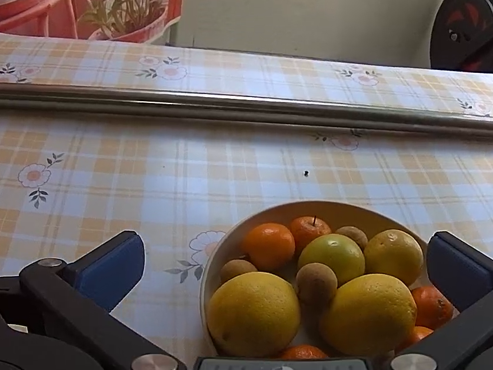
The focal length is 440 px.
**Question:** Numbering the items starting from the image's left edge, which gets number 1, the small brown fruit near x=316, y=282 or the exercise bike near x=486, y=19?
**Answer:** the small brown fruit

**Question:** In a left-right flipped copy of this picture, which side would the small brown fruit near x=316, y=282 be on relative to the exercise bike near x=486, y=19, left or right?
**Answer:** right

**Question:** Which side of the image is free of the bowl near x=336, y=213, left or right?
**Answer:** left

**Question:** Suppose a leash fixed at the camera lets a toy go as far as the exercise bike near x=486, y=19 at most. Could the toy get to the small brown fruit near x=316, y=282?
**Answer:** yes

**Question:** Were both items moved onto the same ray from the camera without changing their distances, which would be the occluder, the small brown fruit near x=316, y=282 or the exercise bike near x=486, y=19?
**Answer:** the small brown fruit

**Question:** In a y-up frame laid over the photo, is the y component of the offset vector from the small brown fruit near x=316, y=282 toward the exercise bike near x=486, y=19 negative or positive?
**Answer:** positive

